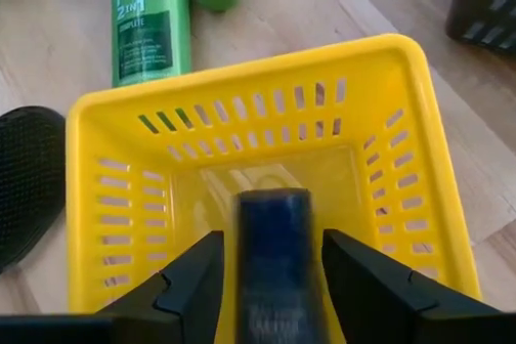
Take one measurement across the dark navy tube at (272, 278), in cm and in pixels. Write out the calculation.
True size: about 2.5 cm
Opposite edges: (238, 278), (315, 278)
Apparent size = 315 - 238 = 77 px
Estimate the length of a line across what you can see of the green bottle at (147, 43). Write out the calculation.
True size: about 3.7 cm
Opposite edges: (112, 43), (190, 43)
Apparent size = 190 - 112 = 78 px
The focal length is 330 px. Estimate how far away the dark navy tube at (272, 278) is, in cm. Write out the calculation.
Distance = focal length * true size / apparent size = 330 * 2.5 / 77 = 10.7 cm
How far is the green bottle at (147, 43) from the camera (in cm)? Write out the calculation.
Distance = focal length * true size / apparent size = 330 * 3.7 / 78 = 15.7 cm
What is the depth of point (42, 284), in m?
0.170
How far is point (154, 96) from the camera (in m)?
0.108
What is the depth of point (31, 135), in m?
0.181
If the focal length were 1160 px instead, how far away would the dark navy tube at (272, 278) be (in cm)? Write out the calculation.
Distance = focal length * true size / apparent size = 1160 * 2.5 / 77 = 37.7 cm
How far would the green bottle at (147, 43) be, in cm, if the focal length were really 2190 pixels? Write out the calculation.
Distance = focal length * true size / apparent size = 2190 * 3.7 / 78 = 103.9 cm
